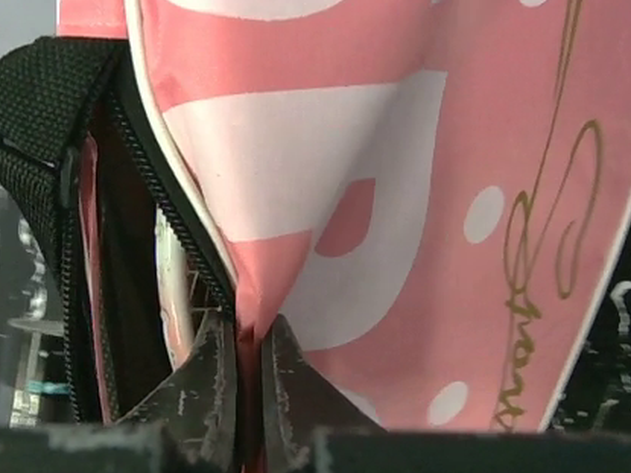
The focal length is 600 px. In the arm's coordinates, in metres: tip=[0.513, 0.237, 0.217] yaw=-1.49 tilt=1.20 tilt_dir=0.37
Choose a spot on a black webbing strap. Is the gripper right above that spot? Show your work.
Black webbing strap: pixel (49, 82)
Going straight down, the gripper lands at: (252, 330)
Error right in the image ≈ -0.006 m
Error up in the image ≈ 0.045 m
Image right, in the arm's axes = (cos(yaw), sin(yaw)) = (cos(-1.49), sin(-1.49)) = (0.081, -0.997)
Image up, in the arm's axes = (-sin(yaw), cos(yaw)) = (0.997, 0.081)
Move = error right × image right + error up × image up = -0.006 × (0.081, -0.997) + 0.045 × (0.997, 0.081) = (0.044, 0.010) m
Target = tip + move = (0.513, 0.237) + (0.044, 0.010) = (0.557, 0.247) m
Distance to move = √(0.044² + 0.010²) = 0.045 m
Lined up (within 0.02 m)? 0.045 ≥ 0.02, so no
